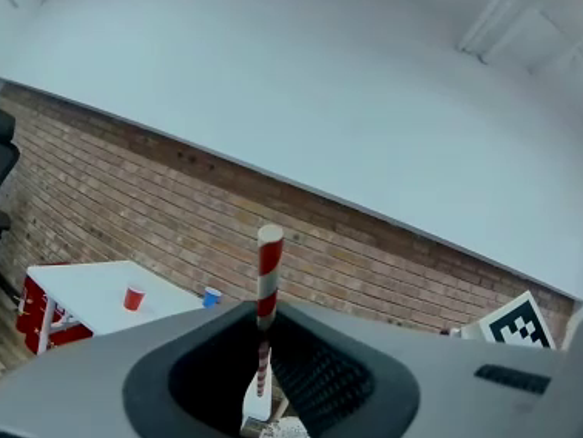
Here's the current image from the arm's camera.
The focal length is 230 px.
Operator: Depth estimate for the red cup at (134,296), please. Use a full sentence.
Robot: The camera sees the red cup at (134,296) at a depth of 67.0cm.
